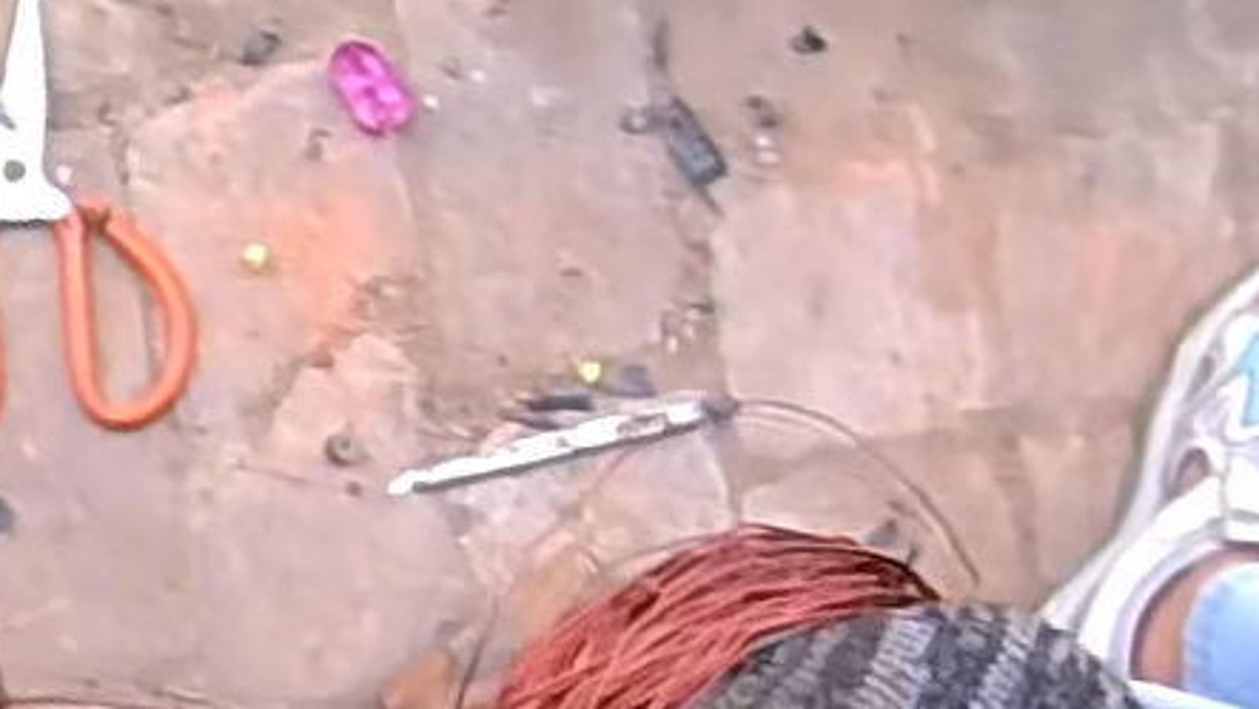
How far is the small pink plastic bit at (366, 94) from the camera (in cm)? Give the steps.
Edge pixels: (339, 43), (399, 133)
Actual size ≈ 4.7 cm
Apparent size = √((399 − 339)² + (133 − 43)²) = 108 px
Focal length ≈ 1800 px
Depth = focal length × actual size ÷ apparent size = 1800 × 4.7 ÷ 108 = 78.3 cm
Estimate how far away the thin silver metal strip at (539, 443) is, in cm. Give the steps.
Edge pixels: (388, 484), (722, 404)
Actual size ≈ 14.5 cm
Apparent size = √((722 − 388)² + (484 − 404)²) = 343 px
Depth = focal length × actual size ÷ apparent size = 1800 × 14.5 ÷ 343 = 76.1 cm
